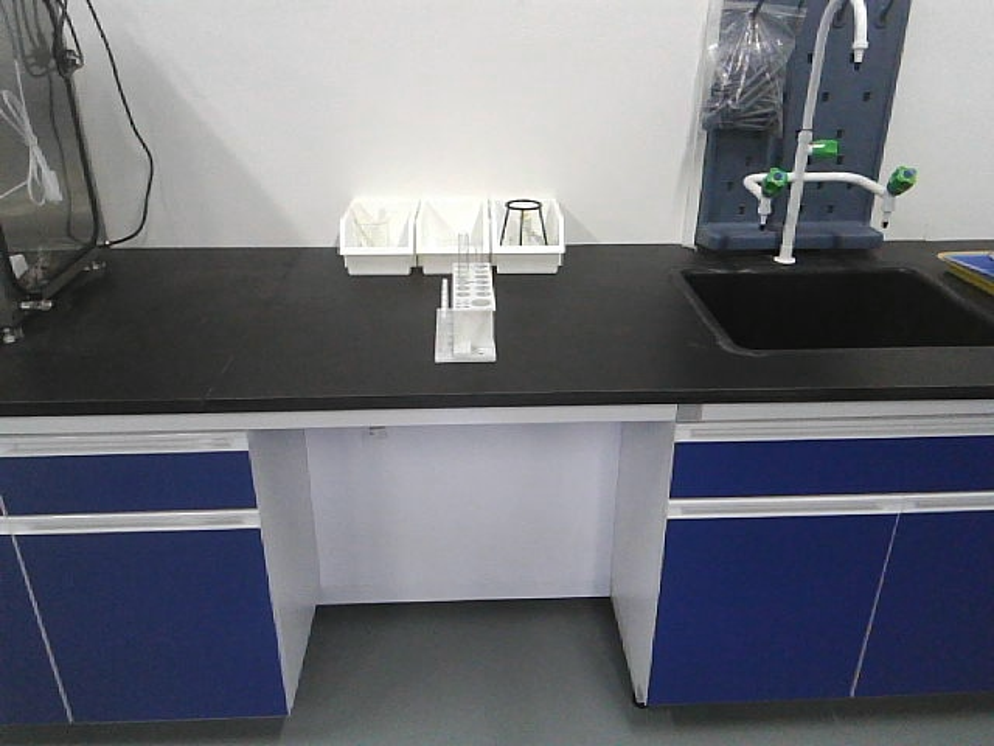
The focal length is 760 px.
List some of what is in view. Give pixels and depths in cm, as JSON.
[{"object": "clear glass test tube", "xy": [468, 240], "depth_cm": 178.4}, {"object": "clear plastic bag of pegs", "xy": [752, 41], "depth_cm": 161.1}, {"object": "white test tube rack", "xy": [466, 317], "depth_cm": 123.8}, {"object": "glass beaker with green stirrer", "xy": [365, 233], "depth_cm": 172.2}, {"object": "black metal tripod stand", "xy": [521, 205], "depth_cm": 174.4}, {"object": "blue-grey pegboard drying rack", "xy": [749, 177], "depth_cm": 170.0}]
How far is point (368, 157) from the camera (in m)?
1.717
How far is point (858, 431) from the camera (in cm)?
123.4
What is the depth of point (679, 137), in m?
1.724
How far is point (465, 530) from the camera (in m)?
1.697
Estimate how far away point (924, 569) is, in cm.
132.9
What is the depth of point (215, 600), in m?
1.331
